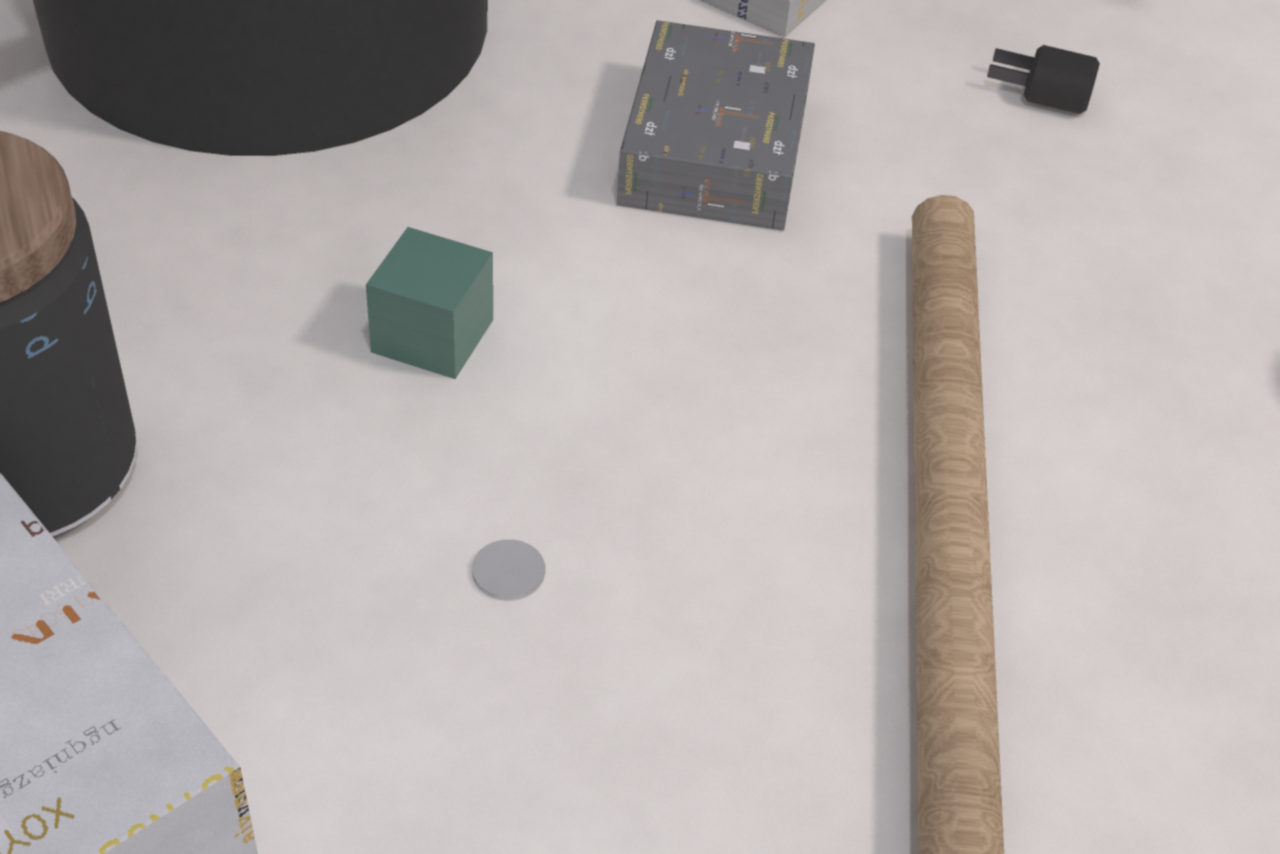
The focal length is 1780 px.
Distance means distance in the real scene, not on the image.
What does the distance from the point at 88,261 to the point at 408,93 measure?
9.06 inches

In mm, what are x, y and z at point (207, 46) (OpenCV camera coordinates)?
(-167, -147, 689)

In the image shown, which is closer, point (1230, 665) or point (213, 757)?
point (213, 757)

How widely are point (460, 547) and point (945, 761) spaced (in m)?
0.177

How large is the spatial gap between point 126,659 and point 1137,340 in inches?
15.65

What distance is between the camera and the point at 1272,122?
786 millimetres

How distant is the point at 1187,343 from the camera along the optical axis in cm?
68.7

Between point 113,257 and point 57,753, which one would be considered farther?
point 113,257

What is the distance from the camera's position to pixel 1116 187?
2.457 feet

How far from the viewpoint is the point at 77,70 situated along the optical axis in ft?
2.395

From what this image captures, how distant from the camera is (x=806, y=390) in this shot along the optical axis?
0.658m

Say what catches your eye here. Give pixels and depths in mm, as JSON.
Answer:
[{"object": "charger", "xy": [1050, 76], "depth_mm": 770}, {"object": "coin", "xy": [508, 569], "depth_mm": 592}]

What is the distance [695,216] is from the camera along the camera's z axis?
71.9 cm

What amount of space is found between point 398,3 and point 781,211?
172 millimetres

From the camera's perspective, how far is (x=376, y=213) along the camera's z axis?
0.711 metres

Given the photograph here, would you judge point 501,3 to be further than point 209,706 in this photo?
Yes

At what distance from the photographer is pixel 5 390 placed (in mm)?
534

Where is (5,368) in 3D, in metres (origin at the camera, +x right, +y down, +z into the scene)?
(-0.188, -0.017, 0.528)
